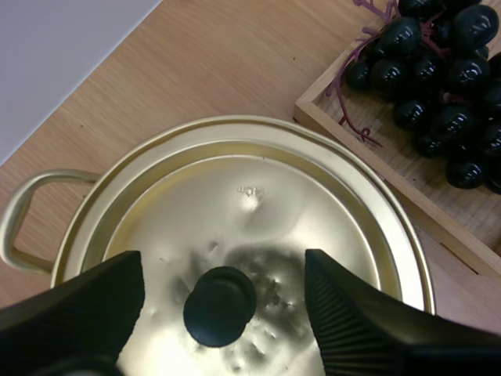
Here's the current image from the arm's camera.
The black knob is at a depth of 11.1 cm.
The width across the black knob works out to 2.3 cm.
